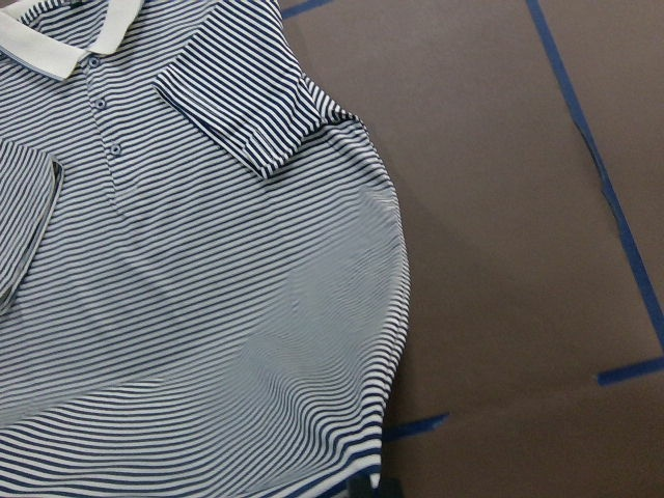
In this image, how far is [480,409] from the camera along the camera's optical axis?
390 mm

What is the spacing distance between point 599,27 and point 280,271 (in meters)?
0.35

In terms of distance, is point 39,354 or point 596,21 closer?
point 596,21

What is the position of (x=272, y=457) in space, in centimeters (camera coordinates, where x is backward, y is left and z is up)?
(-31.5, 4.0, -13.8)

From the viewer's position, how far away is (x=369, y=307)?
0.36m

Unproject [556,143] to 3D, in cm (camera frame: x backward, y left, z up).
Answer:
(-41.1, -19.1, 8.9)

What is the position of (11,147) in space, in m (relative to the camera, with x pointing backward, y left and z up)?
(-0.496, 0.334, 0.103)

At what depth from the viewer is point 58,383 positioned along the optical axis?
0.44m

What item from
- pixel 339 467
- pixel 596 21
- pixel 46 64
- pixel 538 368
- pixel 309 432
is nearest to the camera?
pixel 339 467

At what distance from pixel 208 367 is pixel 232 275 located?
8.3cm

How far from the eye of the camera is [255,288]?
1.410 ft

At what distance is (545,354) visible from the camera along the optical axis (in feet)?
1.27

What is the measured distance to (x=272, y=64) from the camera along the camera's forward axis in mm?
449

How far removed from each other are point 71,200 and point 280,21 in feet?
0.89

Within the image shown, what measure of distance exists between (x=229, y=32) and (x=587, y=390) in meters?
0.45

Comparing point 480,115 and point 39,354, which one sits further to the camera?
point 39,354

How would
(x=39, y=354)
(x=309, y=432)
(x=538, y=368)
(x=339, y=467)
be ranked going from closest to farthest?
(x=339, y=467), (x=309, y=432), (x=538, y=368), (x=39, y=354)

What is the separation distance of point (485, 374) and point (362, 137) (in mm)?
227

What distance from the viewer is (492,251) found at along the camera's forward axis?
16.02 inches

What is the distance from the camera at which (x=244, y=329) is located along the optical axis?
1.394 feet

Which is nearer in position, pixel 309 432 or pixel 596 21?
pixel 309 432

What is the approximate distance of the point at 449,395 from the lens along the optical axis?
15.55 inches

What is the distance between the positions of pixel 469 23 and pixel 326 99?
0.488 feet
